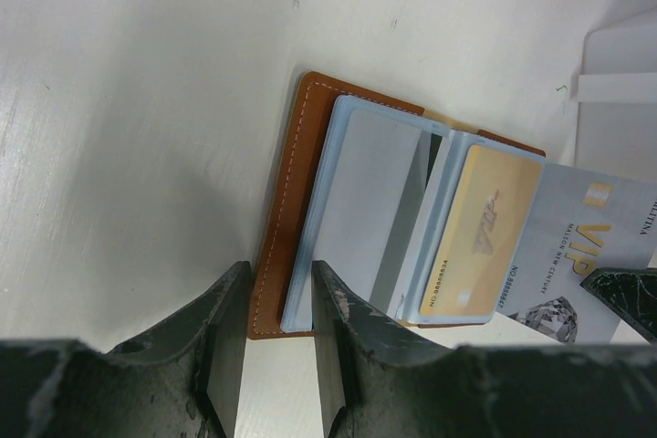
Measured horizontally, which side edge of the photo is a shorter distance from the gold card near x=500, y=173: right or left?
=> right
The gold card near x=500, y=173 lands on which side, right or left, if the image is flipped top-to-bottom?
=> right
